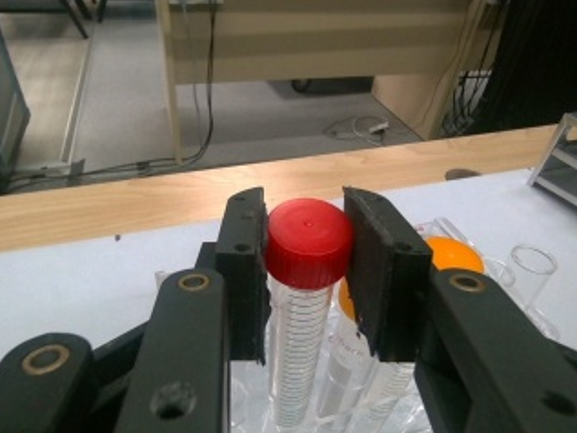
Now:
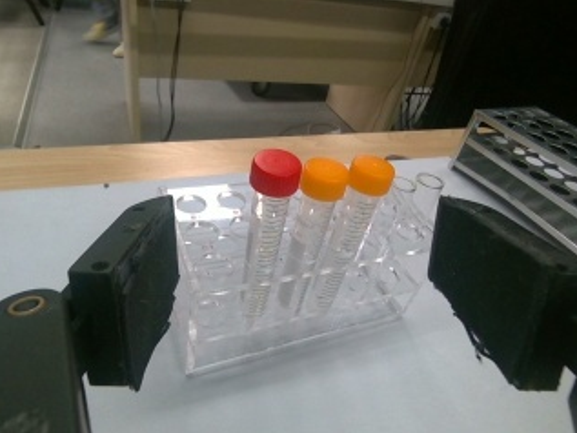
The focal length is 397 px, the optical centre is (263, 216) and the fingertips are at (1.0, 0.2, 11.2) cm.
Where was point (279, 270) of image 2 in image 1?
[314, 405]
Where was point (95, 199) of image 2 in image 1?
[104, 257]
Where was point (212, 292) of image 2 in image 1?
out of view
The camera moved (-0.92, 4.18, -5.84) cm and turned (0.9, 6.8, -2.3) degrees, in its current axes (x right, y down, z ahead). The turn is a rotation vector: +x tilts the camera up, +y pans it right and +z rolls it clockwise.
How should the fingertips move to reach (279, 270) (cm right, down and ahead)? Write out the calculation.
Match in image 1: (314, 405)
Lens distortion: small
Corrected for the turn = (314, 405) rotated by (-0.9, -6.8, 2.3) degrees = (259, 412)
Parallax in y = 412 − 270 = 142 px
Pixels from centre = 412 − 216 = 196 px
Depth = (focal length × move down − pixels from centre × move ahead) ÷ parallax = (397 × 4.18 − 196 × (-5.84)) ÷ 142 = (1659.46 − (-1144.64)) ÷ 142 = 2804.1 ÷ 142 = 19.7 cm
Right of the camera = (x − centre x) × depth ÷ focal length = (279 − 263) × 19.7 ÷ 397 = 0.8 cm
Down from the camera = (y − centre y) × depth ÷ focal length = (270 − 216) × 19.7 ÷ 397 = 2.7 cm
Offset = (right, down, depth) − fingertips = (0.8, 2.7, 19.7) − (1.0, 0.2, 11.2) = (-0.2, 2.5, 8.5) cm
Between the fingers? no
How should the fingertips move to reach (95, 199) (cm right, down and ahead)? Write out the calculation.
Match in image 1: (104, 257)
Lens distortion: small
Corrected for the turn = (104, 257) rotated by (-0.9, -6.8, 2.3) degrees = (44, 258)
Parallax in y = 258 − 199 = 59 px
Pixels from centre = 258 − 216 = 42 px
Depth = (focal length × move down − pixels from centre × move ahead) ÷ parallax = (397 × 4.18 − 42 × (-5.84)) ÷ 59 = (1659.46 − (-245.28)) ÷ 59 = 1904.74 ÷ 59 = 32.3 cm
Right of the camera = (x − centre x) × depth ÷ focal length = (95 − 263) × 32.3 ÷ 397 = -13.7 cm
Down from the camera = (y − centre y) × depth ÷ focal length = (199 − 216) × 32.3 ÷ 397 = -1.4 cm
Offset = (right, down, depth) − fingertips = (-13.7, -1.4, 32.3) − (1.0, 0.2, 11.2) = (-14.7, -1.6, 21.1) cm
Between the fingers? no
